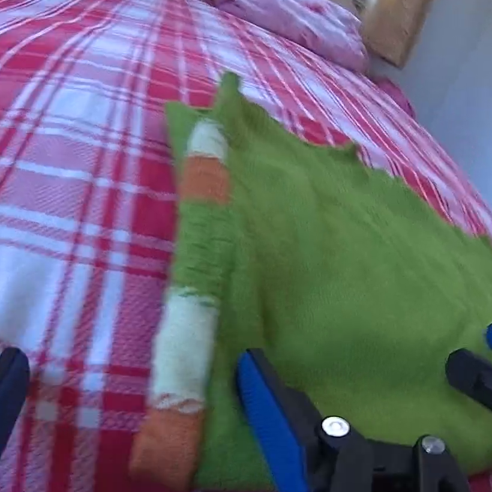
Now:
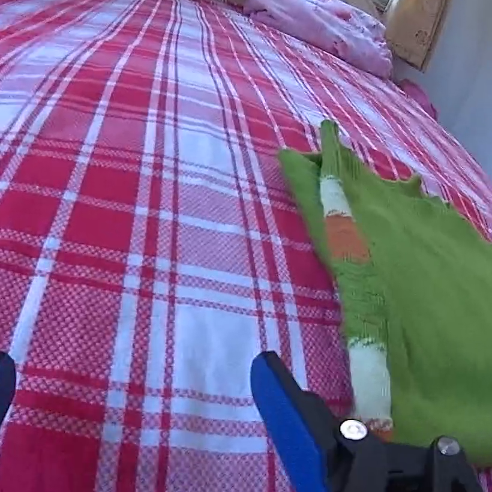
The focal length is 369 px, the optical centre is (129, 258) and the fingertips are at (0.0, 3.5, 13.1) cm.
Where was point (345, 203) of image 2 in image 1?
[220, 147]
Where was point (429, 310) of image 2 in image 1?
[324, 276]
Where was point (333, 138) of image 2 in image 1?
[232, 89]
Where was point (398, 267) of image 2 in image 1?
[287, 224]
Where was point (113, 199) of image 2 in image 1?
out of view
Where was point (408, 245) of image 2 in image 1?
[314, 205]
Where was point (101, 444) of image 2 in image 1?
out of view
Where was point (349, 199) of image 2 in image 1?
[231, 146]
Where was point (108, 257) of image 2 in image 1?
out of view
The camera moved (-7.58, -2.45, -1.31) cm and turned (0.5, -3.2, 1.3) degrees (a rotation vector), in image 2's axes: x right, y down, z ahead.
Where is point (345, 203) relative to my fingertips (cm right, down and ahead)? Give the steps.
In image 1: (220, 147)
Lens distortion: too large to triangulate
Depth: about 19.7 cm
Right of the camera: about 13.2 cm
Down from the camera: about -3.4 cm
Offset = (right, down, depth) - fingertips = (13.2, -3.4, 19.7) - (0.0, 3.5, 13.1) = (13.2, -6.9, 6.6) cm
Between the fingers? no
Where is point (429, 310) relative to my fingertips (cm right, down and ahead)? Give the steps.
In image 1: (324, 276)
Lens distortion: too large to triangulate
Depth: about 17.0 cm
Right of the camera: about 18.5 cm
Down from the camera: about 3.2 cm
Offset = (right, down, depth) - fingertips = (18.5, 3.2, 17.0) - (0.0, 3.5, 13.1) = (18.5, -0.3, 3.9) cm
Between the fingers? no
